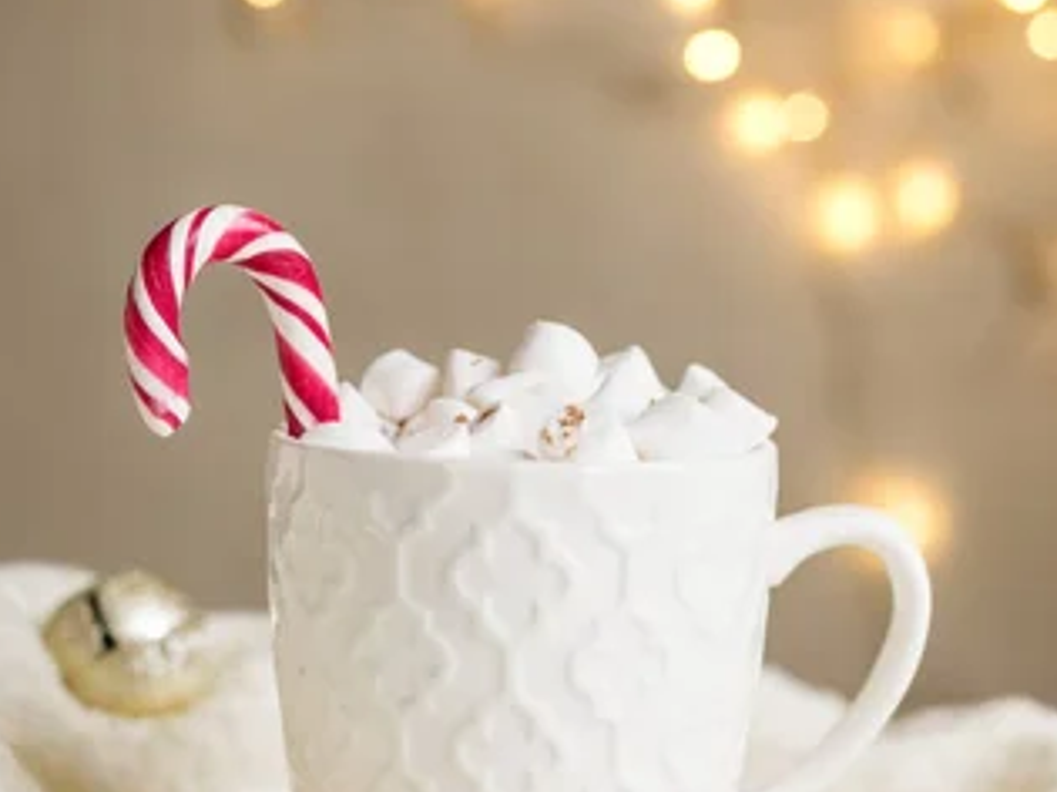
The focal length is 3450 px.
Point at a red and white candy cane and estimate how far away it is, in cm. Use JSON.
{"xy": [273, 286], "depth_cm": 64.0}
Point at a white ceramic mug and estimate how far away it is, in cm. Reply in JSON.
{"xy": [538, 709], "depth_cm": 61.1}
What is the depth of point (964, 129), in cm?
90.1
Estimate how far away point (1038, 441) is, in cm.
90.5
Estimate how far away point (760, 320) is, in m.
0.933
